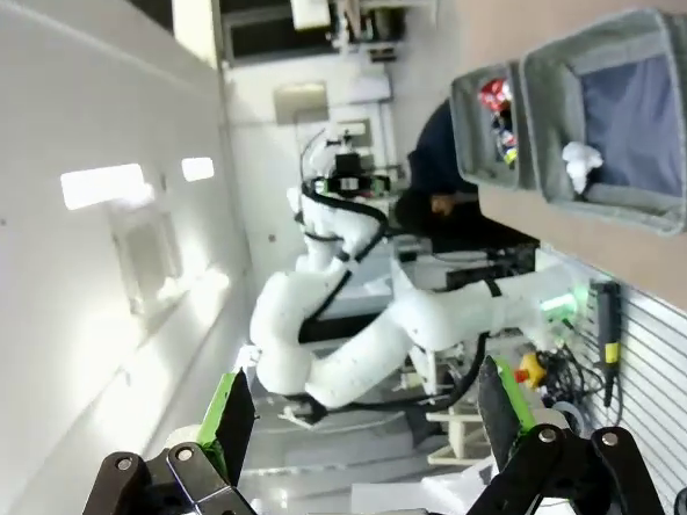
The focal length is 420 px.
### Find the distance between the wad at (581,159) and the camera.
19.5 in.

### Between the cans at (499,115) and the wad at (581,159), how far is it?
10.0 in.

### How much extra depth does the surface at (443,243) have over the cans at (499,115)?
50.5 in.

